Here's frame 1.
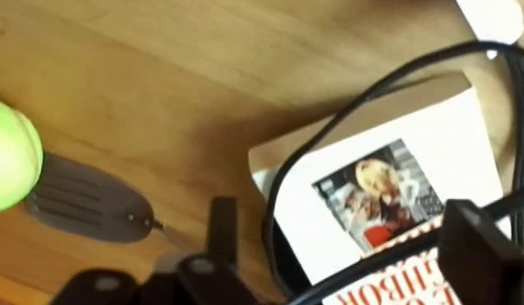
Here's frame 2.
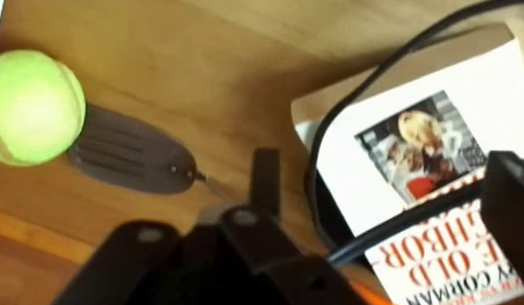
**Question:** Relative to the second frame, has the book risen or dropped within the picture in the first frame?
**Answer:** Dropped

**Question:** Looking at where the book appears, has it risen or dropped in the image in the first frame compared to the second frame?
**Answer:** Dropped

